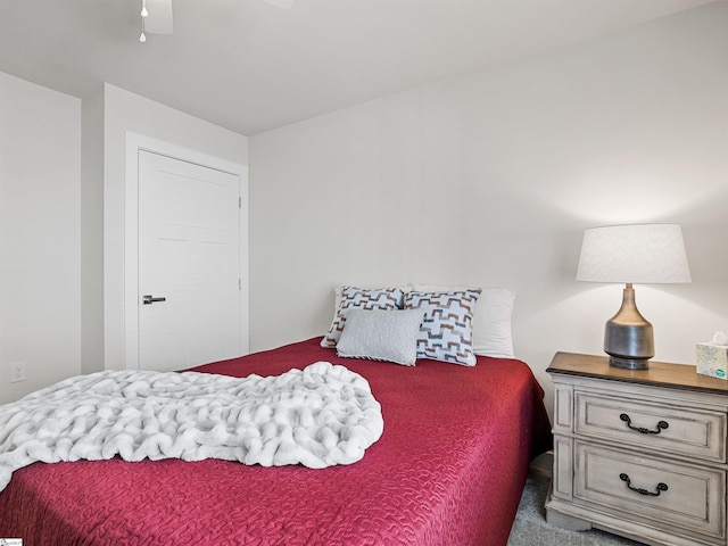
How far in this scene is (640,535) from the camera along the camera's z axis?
149cm

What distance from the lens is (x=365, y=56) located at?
2.29 m

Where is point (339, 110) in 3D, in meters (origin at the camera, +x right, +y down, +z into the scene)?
(-0.19, -1.29, 3.03)

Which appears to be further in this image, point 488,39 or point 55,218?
point 55,218

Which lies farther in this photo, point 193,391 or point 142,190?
point 142,190

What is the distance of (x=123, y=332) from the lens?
2.76m

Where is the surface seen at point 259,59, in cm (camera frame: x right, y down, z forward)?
(-64, -131, 235)

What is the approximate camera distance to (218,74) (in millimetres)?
2533

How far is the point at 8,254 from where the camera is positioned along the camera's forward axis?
2568 mm

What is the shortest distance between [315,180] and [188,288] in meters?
1.41

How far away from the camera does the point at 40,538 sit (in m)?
0.80

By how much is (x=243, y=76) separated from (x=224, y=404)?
7.39ft

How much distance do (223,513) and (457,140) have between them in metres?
2.38

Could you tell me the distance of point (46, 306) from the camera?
273 centimetres

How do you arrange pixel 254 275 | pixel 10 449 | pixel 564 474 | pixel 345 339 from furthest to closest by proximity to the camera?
pixel 254 275, pixel 345 339, pixel 564 474, pixel 10 449

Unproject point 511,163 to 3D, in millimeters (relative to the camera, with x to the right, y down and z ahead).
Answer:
(892, -664, 2307)

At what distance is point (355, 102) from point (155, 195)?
171 cm

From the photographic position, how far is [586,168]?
209 cm

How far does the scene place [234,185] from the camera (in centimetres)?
358

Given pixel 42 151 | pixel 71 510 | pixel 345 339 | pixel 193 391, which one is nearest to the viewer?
pixel 71 510

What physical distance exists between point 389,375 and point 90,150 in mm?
2770

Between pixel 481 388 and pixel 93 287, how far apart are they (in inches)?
109

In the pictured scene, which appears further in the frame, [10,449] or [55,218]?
[55,218]
